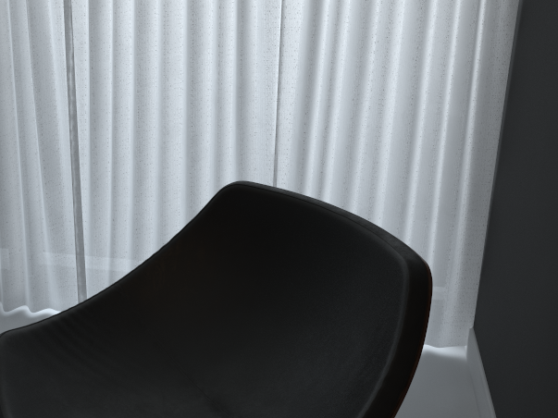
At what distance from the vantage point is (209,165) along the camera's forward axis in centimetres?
245

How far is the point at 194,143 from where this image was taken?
236cm

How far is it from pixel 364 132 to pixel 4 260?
1.20 meters

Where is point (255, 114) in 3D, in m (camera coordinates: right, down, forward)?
(-0.07, -0.28, 2.37)

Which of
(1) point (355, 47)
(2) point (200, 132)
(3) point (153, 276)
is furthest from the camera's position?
(2) point (200, 132)

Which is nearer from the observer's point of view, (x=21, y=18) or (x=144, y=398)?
(x=144, y=398)

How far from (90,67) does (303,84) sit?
1.98 ft

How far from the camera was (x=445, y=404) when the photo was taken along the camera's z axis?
233cm

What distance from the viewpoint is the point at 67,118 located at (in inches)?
94.4

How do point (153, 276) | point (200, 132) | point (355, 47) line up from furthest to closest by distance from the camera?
point (200, 132), point (355, 47), point (153, 276)

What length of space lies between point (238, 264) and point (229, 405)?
0.33 meters

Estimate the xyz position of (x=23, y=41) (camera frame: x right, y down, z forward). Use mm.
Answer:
(-744, -489, 2336)

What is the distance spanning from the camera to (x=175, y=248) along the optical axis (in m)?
1.94

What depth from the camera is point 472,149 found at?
235cm

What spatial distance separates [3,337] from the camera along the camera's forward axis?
1671 mm

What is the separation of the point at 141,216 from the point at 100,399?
0.84 metres

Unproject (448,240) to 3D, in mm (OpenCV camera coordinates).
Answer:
(492, 92, 2408)

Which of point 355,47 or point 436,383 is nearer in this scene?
point 355,47

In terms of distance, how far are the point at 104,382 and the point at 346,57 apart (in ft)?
3.65

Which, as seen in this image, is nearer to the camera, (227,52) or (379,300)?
(379,300)

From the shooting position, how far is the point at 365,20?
218cm

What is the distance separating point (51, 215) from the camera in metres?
2.50

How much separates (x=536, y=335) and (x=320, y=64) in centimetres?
95
